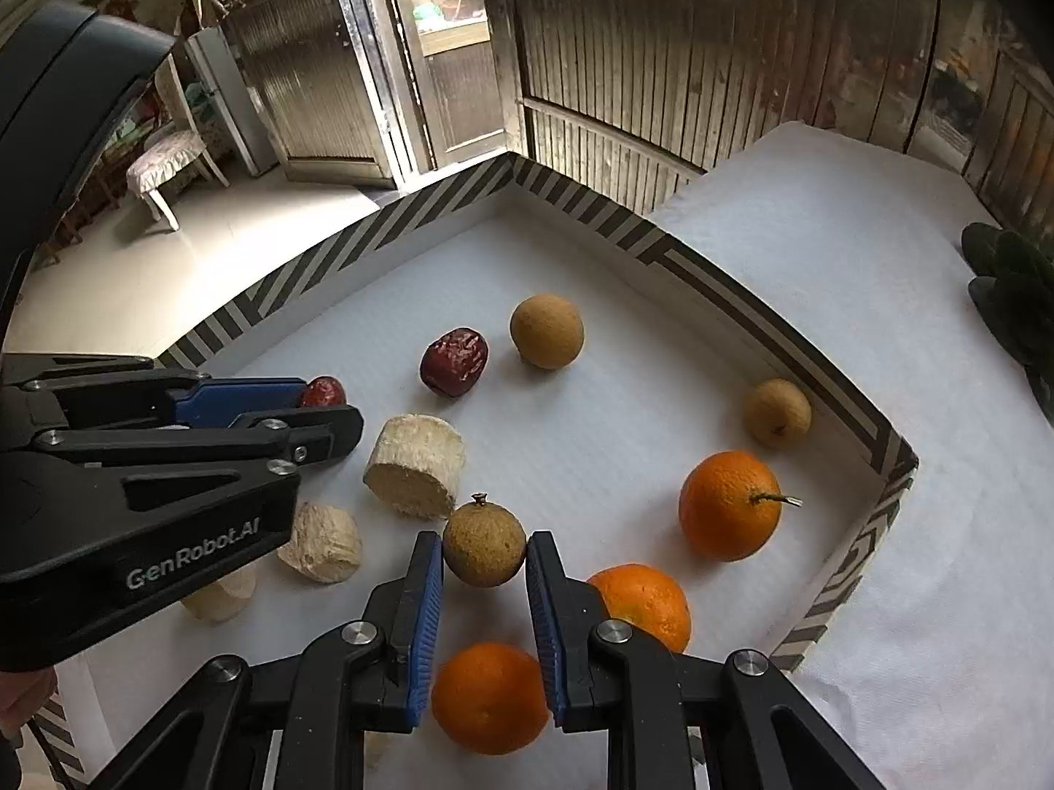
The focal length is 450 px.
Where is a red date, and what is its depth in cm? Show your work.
Position in the image: (454, 361)
Edge pixels: (436, 391), (472, 330)
Span in pixels = sqrt((472 - 436)^2 + (391 - 330)^2) = 71 px
True span ≈ 2.6 cm
Distance = focal length * true span / span in pixels = 450 * 2.6 / 71 = 16.5 cm
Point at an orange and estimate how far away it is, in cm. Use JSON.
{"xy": [486, 693], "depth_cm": 9.6}
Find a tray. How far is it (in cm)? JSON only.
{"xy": [616, 430], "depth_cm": 15.2}
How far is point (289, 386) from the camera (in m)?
0.16
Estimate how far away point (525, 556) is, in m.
0.12
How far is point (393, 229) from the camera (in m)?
0.19
